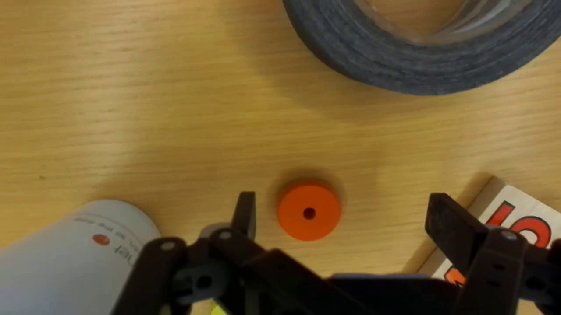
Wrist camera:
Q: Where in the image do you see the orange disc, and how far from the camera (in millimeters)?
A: 310,201, 184 millimetres
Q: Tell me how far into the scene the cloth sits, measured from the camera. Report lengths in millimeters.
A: I can't spot any cloth.
